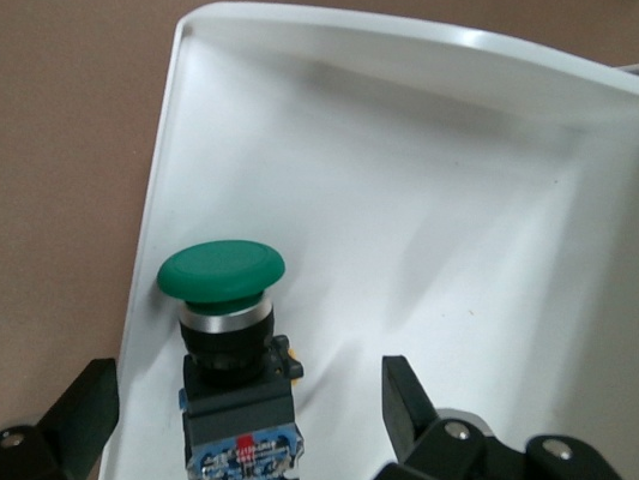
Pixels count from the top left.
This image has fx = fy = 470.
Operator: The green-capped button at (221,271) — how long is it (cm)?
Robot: Approximately 4.0 centimeters.
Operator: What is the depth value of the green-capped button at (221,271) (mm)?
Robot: Approximately 145 millimeters.
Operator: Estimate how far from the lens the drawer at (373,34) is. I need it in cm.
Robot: Approximately 11.7 centimeters.
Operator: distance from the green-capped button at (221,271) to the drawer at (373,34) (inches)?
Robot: Approximately 3.2 inches.
